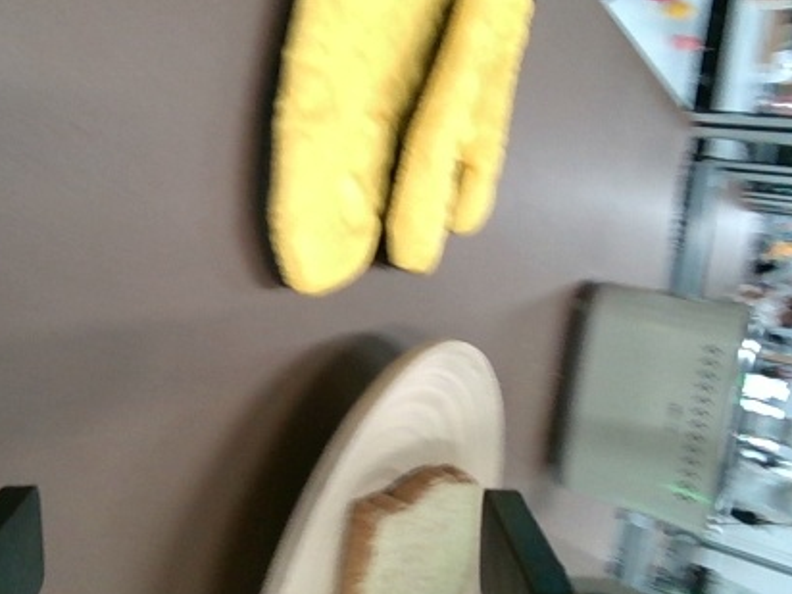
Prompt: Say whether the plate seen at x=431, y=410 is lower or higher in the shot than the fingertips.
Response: Higher

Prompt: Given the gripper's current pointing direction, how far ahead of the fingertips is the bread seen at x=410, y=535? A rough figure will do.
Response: 23 centimetres

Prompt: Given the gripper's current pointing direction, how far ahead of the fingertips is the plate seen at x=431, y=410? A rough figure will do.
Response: 26 centimetres

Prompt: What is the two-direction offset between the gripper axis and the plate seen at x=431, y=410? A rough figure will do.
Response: 8 centimetres right, 5 centimetres down

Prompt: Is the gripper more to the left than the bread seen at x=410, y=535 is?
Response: Yes

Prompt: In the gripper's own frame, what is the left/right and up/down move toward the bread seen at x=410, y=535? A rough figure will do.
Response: 7 centimetres right, 11 centimetres down

